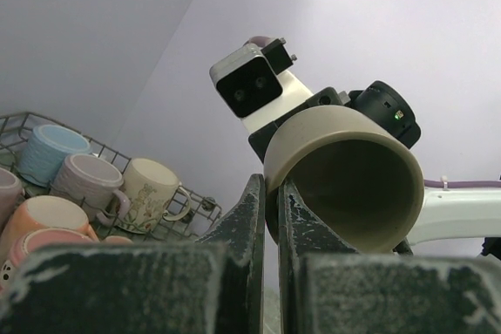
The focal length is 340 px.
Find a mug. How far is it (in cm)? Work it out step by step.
Position in the image: (50, 142)
Edges: (39, 186), (67, 128)
Apparent span = sqrt((67 - 39)**2 + (186 - 128)**2) = 64 px
Actual span ~ 11.8 cm
Depth = focal length * actual span / apparent span = 340 * 11.8 / 64 = 62.7 cm
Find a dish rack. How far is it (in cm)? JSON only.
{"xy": [16, 126], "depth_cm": 63.9}
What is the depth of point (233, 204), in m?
0.818
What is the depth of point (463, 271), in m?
0.033
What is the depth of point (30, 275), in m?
0.033
